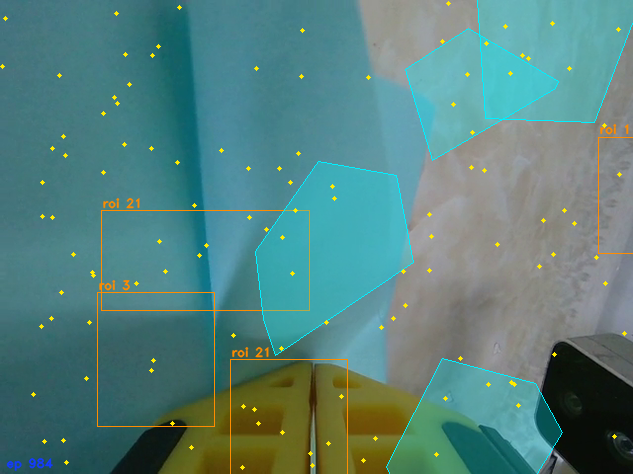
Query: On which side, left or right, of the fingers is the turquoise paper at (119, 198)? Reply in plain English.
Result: It's left for the turquoise paper at (119, 198).
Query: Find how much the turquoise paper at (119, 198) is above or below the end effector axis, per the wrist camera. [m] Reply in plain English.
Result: Moving 0.053 m up aligns it.
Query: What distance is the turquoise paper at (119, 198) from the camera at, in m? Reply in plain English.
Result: The depth is 0.055 m.
